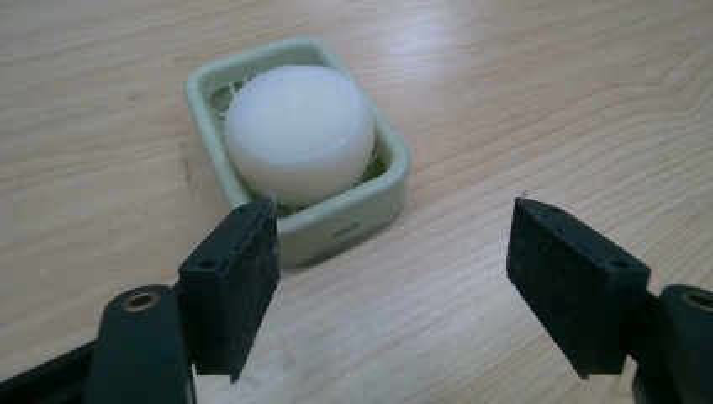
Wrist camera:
Operator: Please provide the camera-relative position of the round white soap bar as an (x, y, z) triple in metres, using the convention x right, y down, z forward.
Robot: (-0.023, -0.034, 0.151)
